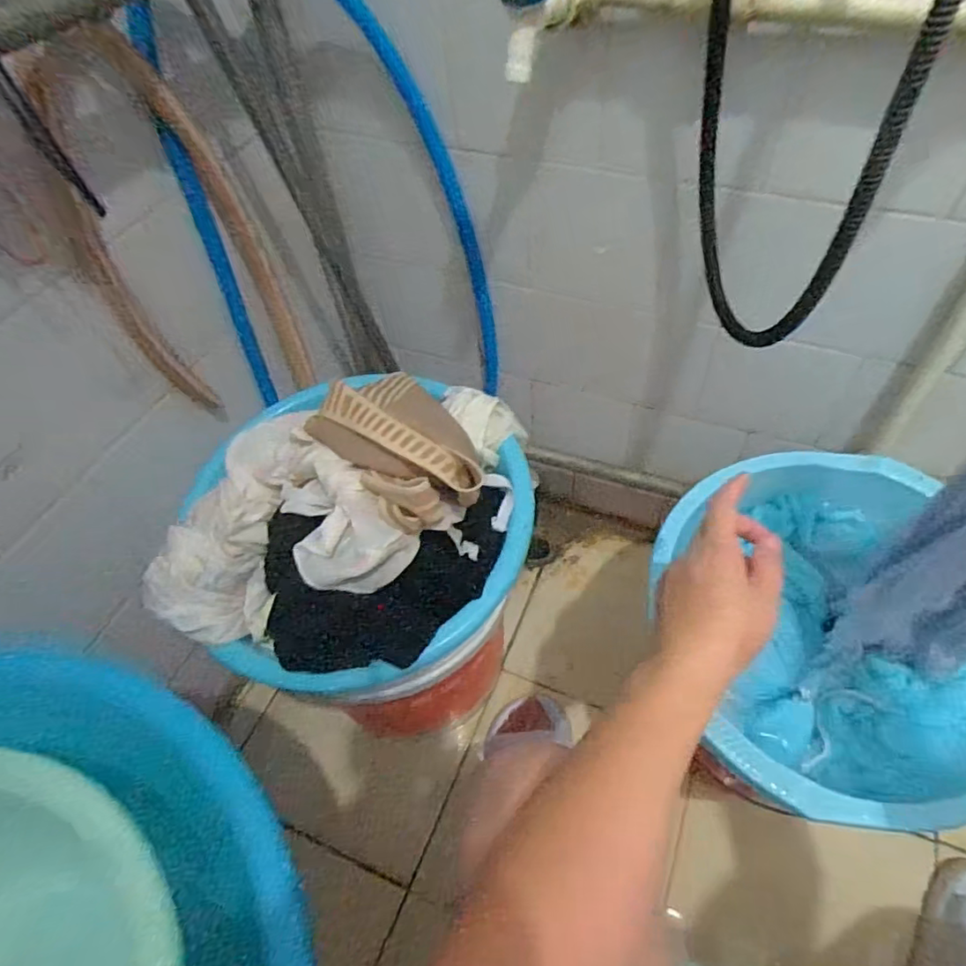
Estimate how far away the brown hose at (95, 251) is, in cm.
57.2
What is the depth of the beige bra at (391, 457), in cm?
51.5
